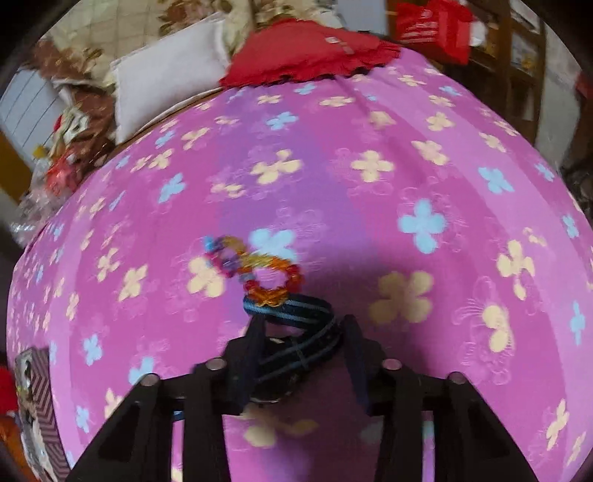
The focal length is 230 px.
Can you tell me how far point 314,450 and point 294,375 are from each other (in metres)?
0.051

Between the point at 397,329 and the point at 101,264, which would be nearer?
the point at 397,329

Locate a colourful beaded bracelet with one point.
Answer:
(256, 267)

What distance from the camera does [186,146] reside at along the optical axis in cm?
26.4

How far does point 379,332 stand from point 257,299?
77 mm

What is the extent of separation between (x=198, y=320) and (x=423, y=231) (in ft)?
0.568

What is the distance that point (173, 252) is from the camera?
0.593ft

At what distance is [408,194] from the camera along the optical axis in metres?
0.162

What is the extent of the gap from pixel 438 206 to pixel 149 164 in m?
0.372

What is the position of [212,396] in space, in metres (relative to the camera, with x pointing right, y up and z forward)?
(-0.028, -0.044, 0.063)

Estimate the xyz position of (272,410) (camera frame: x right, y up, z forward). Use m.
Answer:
(-0.015, -0.087, 0.114)

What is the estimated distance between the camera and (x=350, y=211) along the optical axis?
0.542 ft

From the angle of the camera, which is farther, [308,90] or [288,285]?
[308,90]

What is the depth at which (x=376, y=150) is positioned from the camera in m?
0.191

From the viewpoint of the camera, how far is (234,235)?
17.5 cm

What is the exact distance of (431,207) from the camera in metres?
0.152

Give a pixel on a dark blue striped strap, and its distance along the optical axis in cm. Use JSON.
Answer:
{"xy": [297, 323], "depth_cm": 12.7}

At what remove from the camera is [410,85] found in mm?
246

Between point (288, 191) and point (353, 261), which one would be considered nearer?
point (353, 261)
